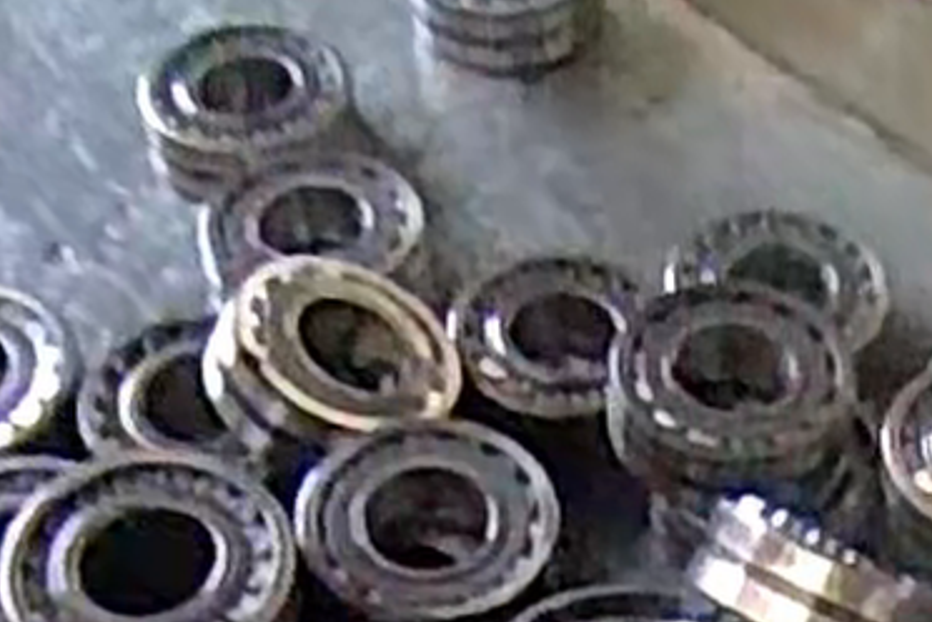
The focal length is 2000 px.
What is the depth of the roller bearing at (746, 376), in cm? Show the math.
Edge pixels: (605, 388), (856, 388)
Actual size ≈ 12.4 cm
Size in the image = 856 − 605 = 251 px
Depth = focal length × actual size / size in the image = 2000 × 12.4 / 251 = 98.8 cm
